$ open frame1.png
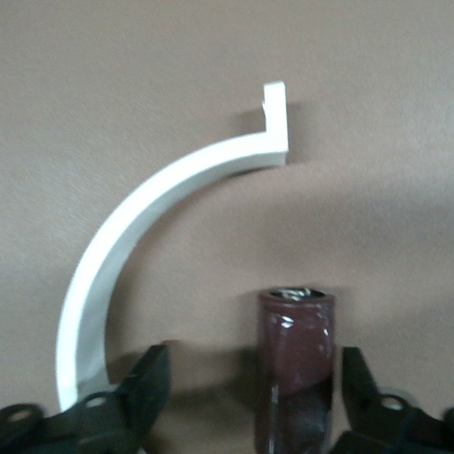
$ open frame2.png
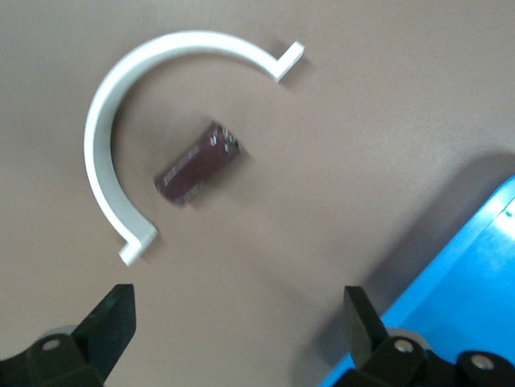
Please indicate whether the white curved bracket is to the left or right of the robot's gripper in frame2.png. left
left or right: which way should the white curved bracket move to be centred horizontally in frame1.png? right
